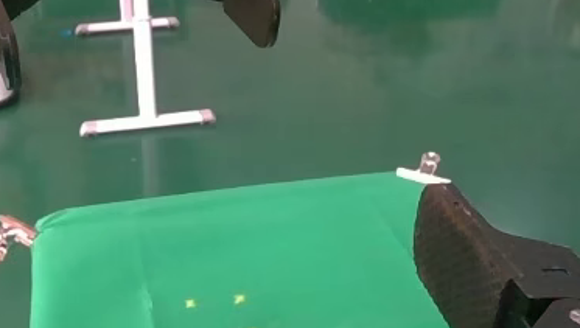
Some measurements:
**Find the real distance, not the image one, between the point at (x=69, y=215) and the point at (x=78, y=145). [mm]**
approx. 1055 millimeters

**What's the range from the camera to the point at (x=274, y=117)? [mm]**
approx. 2083 millimeters

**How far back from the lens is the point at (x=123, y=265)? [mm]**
approx. 834 millimeters

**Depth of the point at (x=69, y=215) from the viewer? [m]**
approx. 0.905 meters

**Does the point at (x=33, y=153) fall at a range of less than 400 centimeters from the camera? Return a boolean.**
true

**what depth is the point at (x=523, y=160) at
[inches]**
approx. 77.0 inches

